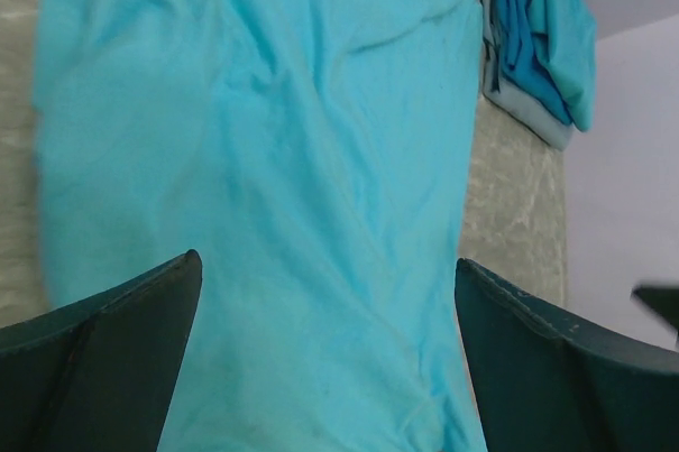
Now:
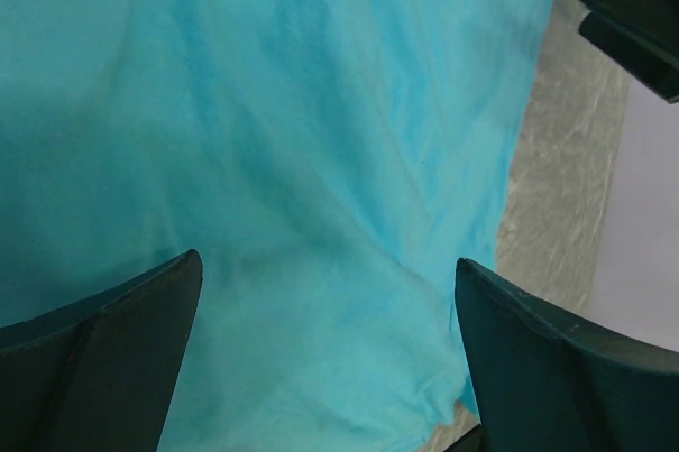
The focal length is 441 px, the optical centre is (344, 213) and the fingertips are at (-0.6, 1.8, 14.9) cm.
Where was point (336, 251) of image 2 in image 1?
[319, 291]
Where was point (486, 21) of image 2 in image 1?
[421, 142]
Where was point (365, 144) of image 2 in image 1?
[336, 218]
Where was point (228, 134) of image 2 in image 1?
[246, 207]
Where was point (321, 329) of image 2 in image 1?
[312, 351]
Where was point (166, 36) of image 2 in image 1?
[215, 152]
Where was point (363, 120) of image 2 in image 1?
[333, 202]
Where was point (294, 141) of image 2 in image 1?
[288, 213]
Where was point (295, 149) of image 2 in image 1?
[288, 218]
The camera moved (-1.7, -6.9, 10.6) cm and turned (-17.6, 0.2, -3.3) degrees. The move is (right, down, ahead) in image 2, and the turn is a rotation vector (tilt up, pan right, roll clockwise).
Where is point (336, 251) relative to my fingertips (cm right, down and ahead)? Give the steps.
Match in image 1: (319, 291)
Lens distortion: small
With the camera's turn undone = (319, 291) rotated by (17.6, -0.2, 3.3) degrees = (317, 153)
Disparity in y = 153 - 251 = -98 px
Pixels from centre = 153 - 213 = -60 px
Depth = (focal length * move down - pixels from centre * move ahead) / disparity = (441 * (-6.9) - (-60) * 10.6) / (-98) = (-3042.9 - (-636)) / (-98) = -2406.9 / (-98) = 24.6 cm
Right of the camera = (x - centre x) * depth / focal length = (336 - 344) * 24.6 / 441 = -0.4 cm
Down from the camera = (y - centre y) * depth / focal length = (251 - 213) * 24.6 / 441 = 2.1 cm
From the fingertips = (right, down, depth) - fingertips = (-0.4, 2.1, 24.6) - (-0.6, 1.8, 14.9) = (0.2, 0.3, 9.7) cm
Between the fingers? no
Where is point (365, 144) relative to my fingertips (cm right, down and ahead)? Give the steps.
Match in image 1: (336, 218)
Lens distortion: small
With the camera's turn undone = (336, 218) rotated by (17.6, -0.2, 3.3) degrees = (338, 78)
Disparity in y = 78 - 144 = -66 px
Pixels from centre = 78 - 213 = -135 px
Depth = (focal length * move down - pixels from centre * move ahead) / disparity = (441 * (-6.9) - (-135) * 10.6) / (-66) = (-3042.9 - (-1431)) / (-66) = -1611.9 / (-66) = 24.4 cm
Right of the camera = (x - centre x) * depth / focal length = (365 - 344) * 24.4 / 441 = 1.2 cm
Down from the camera = (y - centre y) * depth / focal length = (144 - 213) * 24.4 / 441 = -3.8 cm
From the fingertips = (right, down, depth) - fingertips = (1.2, -3.8, 24.4) - (-0.6, 1.8, 14.9) = (1.8, -5.6, 9.5) cm
Between the fingers? no
